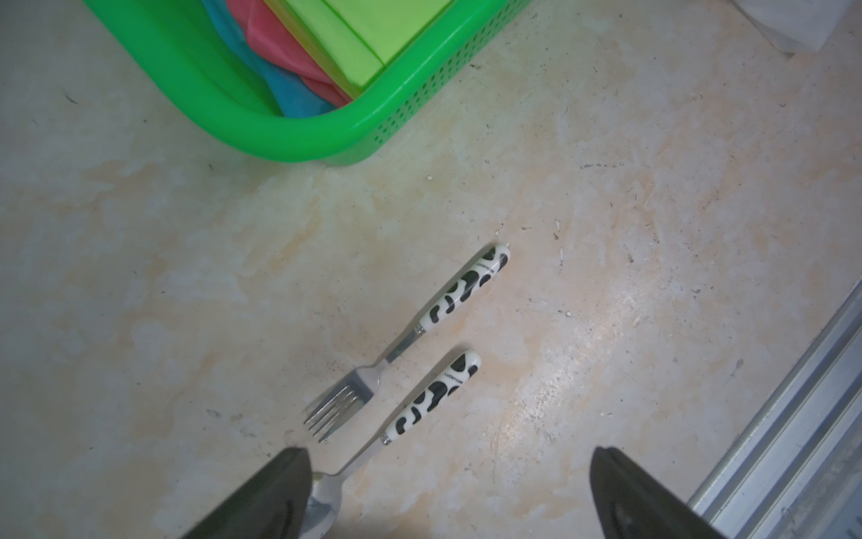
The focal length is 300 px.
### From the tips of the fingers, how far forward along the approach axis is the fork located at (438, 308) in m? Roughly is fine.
0.12 m

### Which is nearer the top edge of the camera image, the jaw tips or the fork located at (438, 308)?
the fork located at (438, 308)

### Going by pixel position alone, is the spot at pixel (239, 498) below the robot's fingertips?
yes

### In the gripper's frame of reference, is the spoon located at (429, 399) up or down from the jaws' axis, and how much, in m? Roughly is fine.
down by 0.07 m

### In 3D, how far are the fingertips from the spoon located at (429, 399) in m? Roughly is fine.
0.11 m

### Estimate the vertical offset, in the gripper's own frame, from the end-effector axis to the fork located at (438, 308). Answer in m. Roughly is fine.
down by 0.02 m

